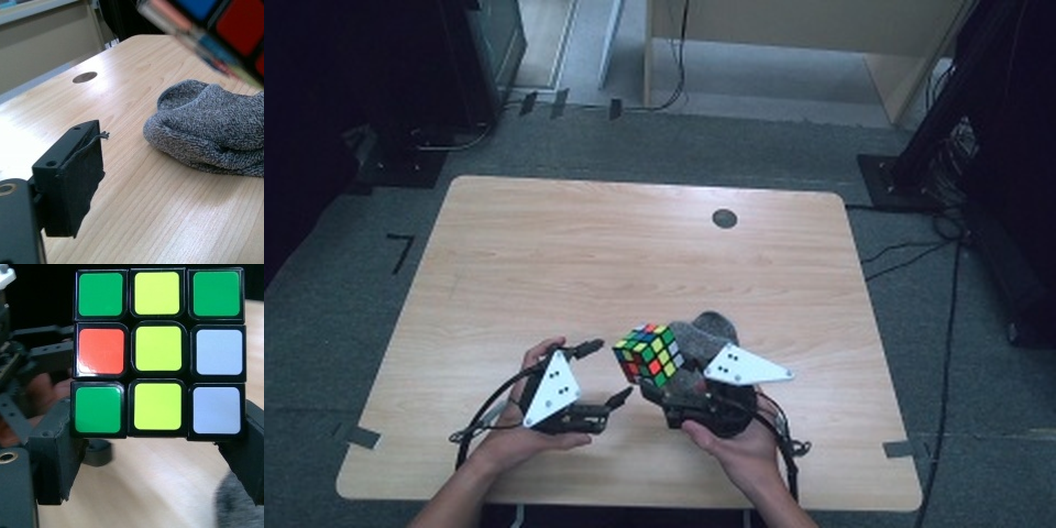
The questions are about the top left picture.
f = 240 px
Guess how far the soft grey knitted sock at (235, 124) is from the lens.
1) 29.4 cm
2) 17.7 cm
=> 2
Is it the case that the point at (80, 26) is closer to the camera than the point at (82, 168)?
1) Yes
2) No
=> 2
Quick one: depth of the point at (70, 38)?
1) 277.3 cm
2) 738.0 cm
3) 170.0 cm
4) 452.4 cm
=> 3
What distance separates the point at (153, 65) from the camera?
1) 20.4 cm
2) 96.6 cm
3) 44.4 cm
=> 3
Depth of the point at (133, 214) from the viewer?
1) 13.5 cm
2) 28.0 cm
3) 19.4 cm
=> 3
